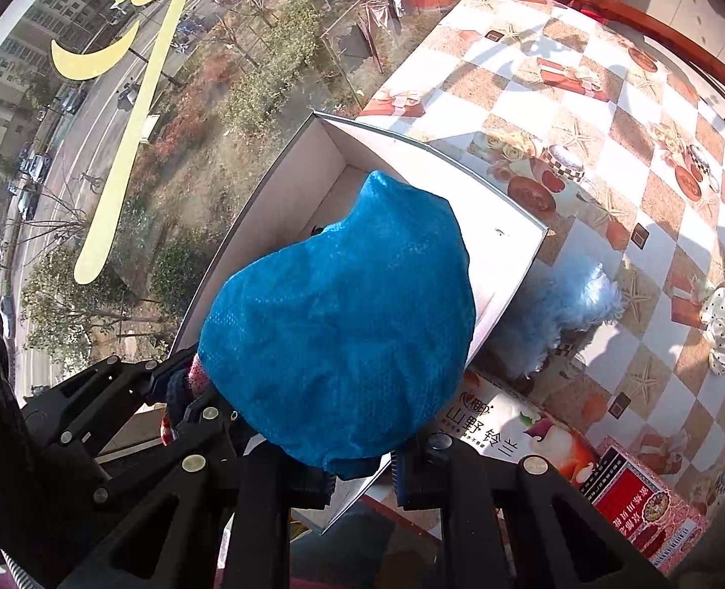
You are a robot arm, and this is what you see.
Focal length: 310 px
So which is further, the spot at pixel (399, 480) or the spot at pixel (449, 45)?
spot at pixel (449, 45)
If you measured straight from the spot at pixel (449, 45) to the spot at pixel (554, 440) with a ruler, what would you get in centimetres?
44.9
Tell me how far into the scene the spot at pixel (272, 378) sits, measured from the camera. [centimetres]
7.0
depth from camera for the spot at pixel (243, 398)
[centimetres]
7.2
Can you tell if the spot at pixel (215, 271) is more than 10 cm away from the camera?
Yes.
